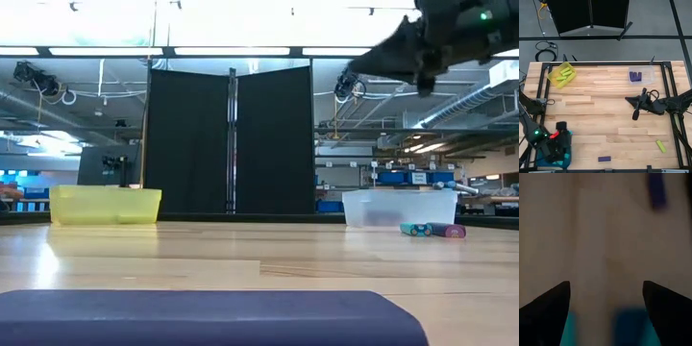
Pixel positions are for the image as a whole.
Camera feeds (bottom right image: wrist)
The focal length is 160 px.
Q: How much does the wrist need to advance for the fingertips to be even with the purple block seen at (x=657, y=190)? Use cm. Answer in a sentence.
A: Ignoring sideways offset, the purple block seen at (x=657, y=190) is ahead of the fingertips along the gripper's pointing direction by 19.4 cm.
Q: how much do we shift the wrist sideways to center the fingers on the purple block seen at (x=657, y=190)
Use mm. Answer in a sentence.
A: Centering the tool tip on the purple block seen at (x=657, y=190) calls for a sideways translation of 101 mm right.
